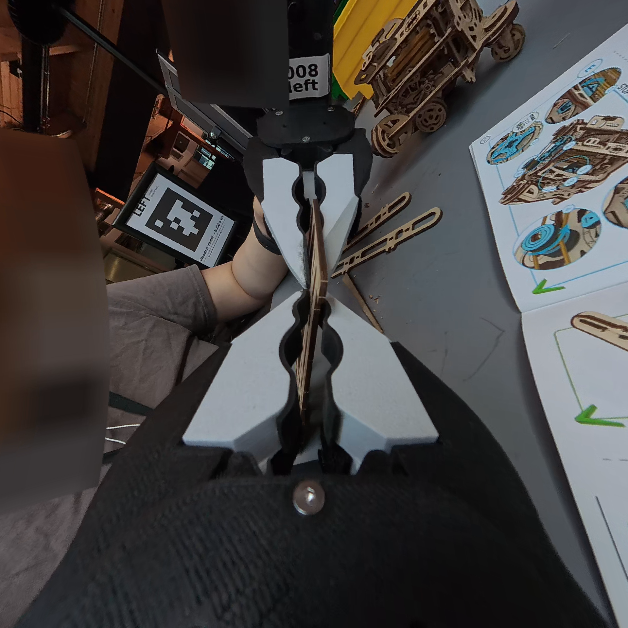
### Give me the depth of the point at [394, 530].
46 millimetres.

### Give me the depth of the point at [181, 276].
433 millimetres.

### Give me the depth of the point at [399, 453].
62 millimetres.

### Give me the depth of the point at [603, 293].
100 millimetres.

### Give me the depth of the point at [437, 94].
213 millimetres.

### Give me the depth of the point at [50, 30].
1292 millimetres.

